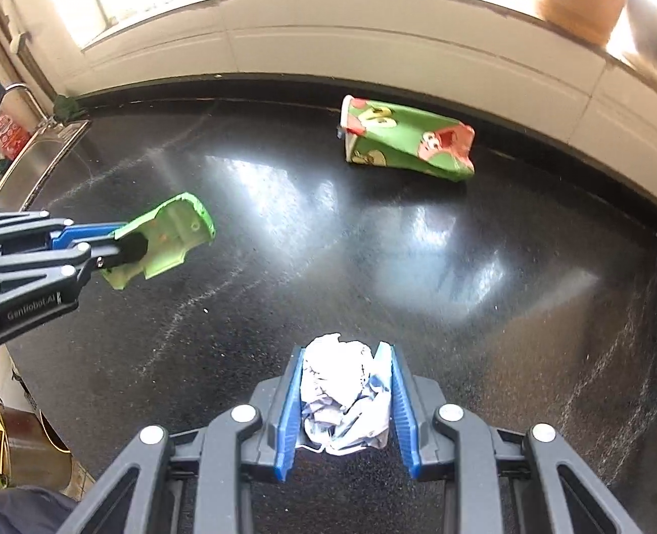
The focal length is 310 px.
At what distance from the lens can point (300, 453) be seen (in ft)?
0.65

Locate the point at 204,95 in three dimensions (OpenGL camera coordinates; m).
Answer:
(-0.201, 0.275, -0.416)

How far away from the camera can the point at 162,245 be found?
0.16m

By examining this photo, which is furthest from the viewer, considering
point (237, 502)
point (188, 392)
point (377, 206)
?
point (377, 206)

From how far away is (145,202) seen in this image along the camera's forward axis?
1.086 feet

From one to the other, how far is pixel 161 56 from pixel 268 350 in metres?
0.50

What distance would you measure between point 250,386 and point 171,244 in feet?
0.41

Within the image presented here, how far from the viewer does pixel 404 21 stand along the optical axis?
233 millimetres

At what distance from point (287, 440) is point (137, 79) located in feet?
2.18

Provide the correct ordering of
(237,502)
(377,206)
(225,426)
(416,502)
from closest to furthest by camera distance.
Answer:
(237,502), (225,426), (416,502), (377,206)

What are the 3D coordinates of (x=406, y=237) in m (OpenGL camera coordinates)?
(0.068, 0.026, -0.267)

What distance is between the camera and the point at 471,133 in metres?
0.25

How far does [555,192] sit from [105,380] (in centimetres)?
51.7

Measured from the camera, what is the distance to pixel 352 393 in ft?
0.35

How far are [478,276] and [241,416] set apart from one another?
22.9 centimetres

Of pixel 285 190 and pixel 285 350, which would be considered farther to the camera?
pixel 285 190

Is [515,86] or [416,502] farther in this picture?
[515,86]

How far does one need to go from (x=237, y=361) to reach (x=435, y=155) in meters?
0.25

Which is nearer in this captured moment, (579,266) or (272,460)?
(272,460)

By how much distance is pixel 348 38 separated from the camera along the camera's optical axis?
0.28 metres

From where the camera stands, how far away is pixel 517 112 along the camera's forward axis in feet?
0.86

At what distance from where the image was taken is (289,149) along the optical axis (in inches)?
13.12

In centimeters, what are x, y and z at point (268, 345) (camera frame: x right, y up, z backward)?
(-4.8, -6.2, -23.8)
